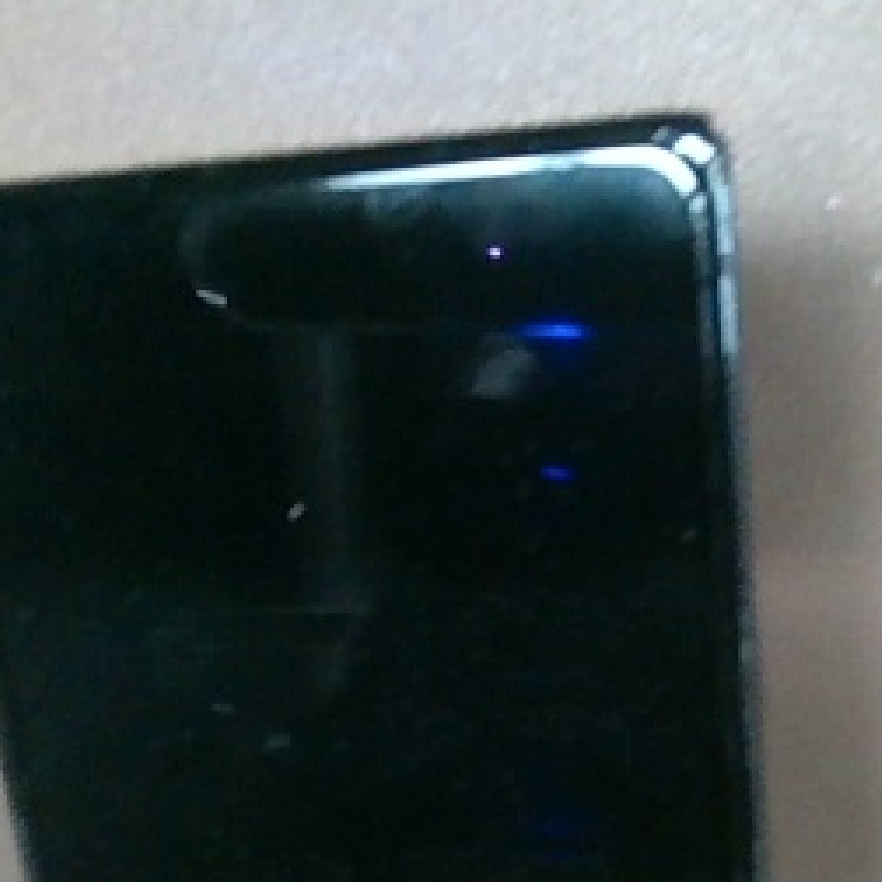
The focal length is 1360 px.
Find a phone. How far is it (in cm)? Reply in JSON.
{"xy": [337, 456], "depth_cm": 11.7}
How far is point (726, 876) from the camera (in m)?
0.127
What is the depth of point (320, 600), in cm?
12.1
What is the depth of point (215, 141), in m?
0.119
